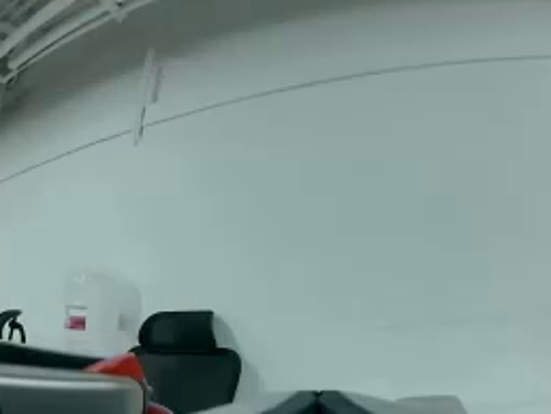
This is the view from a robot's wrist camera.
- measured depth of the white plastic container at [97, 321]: 120 cm.
